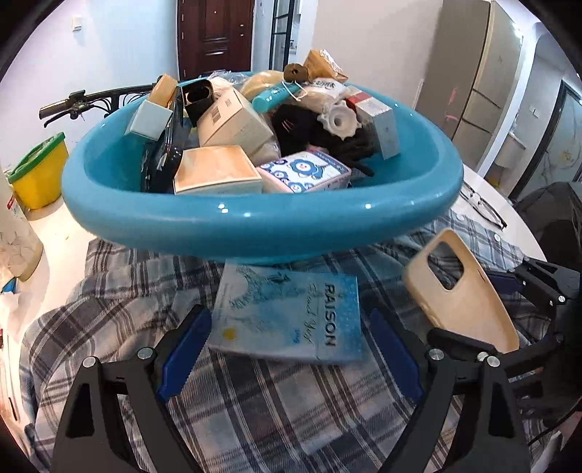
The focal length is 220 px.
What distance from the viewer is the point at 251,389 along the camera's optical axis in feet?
0.369

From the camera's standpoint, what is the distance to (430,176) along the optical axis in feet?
0.289

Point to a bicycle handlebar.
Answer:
(80, 102)

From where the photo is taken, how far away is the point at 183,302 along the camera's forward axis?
13.8 centimetres

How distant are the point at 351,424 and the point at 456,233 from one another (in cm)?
16.1

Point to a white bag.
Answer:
(15, 233)

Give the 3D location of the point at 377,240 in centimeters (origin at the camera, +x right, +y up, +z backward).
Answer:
(2.8, 0.2, -7.0)

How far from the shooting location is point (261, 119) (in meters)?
0.165

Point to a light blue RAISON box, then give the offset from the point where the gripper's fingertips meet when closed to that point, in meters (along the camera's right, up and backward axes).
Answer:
(291,317), offset (0.001, -0.005, 0.010)

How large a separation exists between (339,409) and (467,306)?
12.1 centimetres

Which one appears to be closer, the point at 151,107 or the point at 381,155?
the point at 151,107

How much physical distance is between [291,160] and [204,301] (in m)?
0.127

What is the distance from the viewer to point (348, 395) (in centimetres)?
11.3

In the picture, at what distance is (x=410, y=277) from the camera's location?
134 mm

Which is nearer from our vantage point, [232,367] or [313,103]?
[232,367]

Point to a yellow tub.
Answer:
[36,171]

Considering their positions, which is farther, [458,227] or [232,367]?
[458,227]

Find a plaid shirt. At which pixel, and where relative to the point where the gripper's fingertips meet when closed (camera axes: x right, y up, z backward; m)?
[255, 418], offset (-0.021, -0.066, 0.030)

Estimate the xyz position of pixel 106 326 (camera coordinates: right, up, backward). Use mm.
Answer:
(-133, -59, -113)

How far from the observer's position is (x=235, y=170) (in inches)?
5.54

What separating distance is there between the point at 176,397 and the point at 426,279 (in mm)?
180

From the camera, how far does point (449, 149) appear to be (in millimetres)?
124

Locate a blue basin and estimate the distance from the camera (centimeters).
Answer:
(262, 222), 5.9 centimeters
